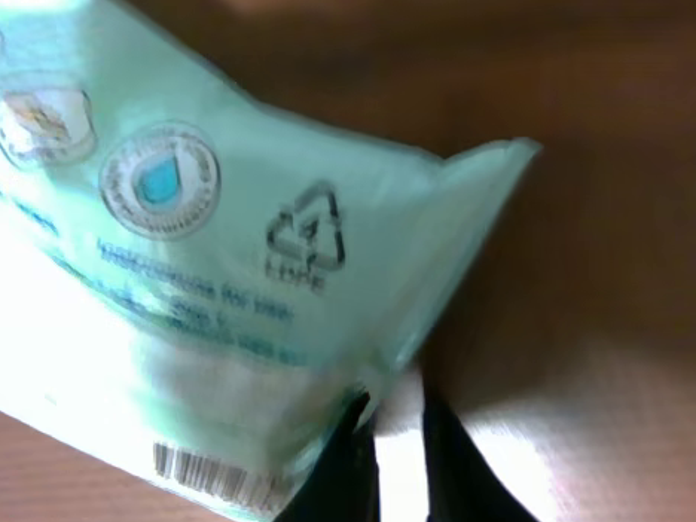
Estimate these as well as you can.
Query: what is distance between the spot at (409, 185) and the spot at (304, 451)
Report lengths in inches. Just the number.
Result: 2.2
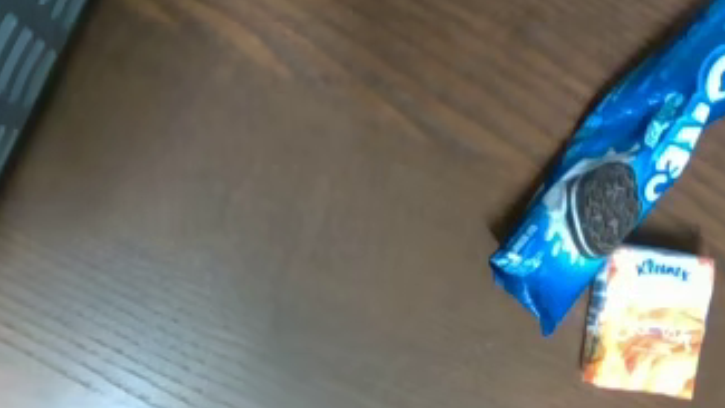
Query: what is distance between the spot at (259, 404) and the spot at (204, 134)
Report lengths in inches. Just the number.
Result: 5.4
